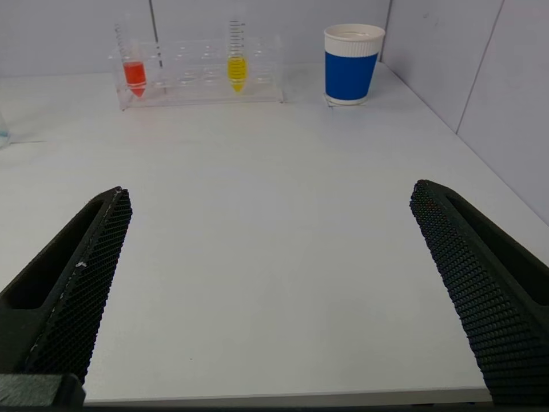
- Distance of pixel column 384, row 312 from the lens in inches?
- Approximately 10.2 inches.
- Tell me the distance from the camera to pixel column 159, row 105. Measure in inches.
- Approximately 21.0 inches.
- Using depth, how far is pixel column 49, row 137 from pixel column 20, row 158 in inches?
- Approximately 2.2 inches.
- pixel column 20, row 158 further than 22 inches from cam
Return a boolean.
- False
- What's the camera depth reading for pixel column 358, row 66 in inches?
- Approximately 19.4 inches.
